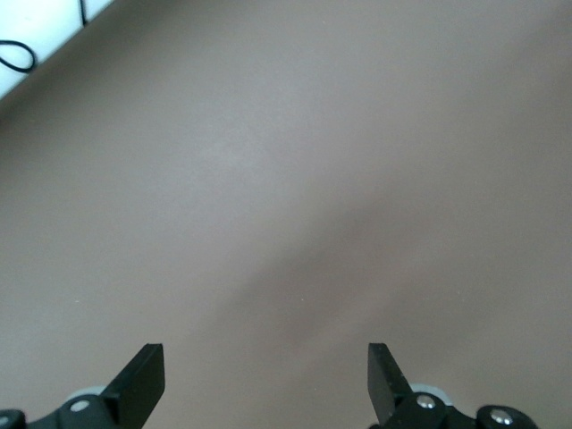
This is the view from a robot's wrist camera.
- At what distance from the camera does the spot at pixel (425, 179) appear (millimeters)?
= 551
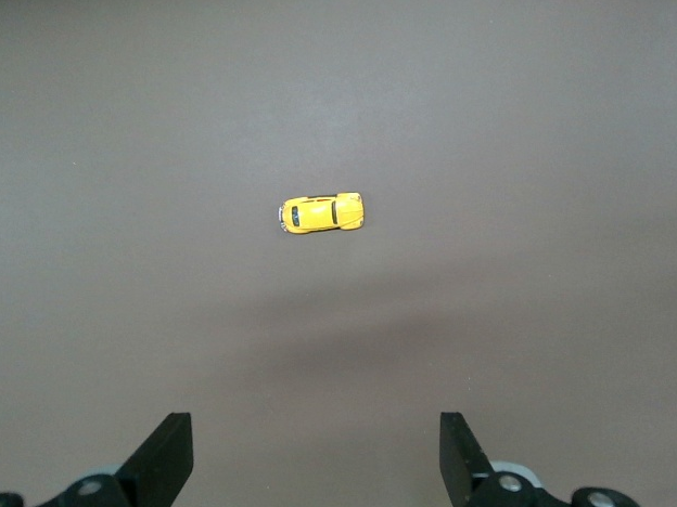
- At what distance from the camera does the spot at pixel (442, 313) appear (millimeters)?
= 586
